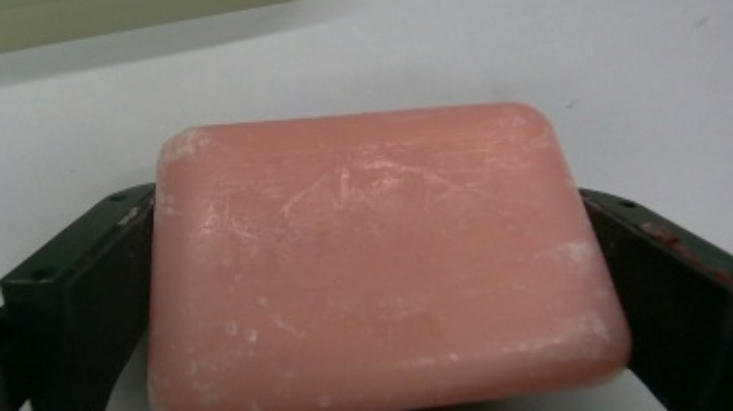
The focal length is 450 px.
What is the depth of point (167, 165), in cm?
7.4
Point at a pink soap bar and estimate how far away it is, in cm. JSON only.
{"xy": [383, 279], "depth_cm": 6.6}
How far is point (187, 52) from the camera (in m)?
0.124
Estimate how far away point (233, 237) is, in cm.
6.8
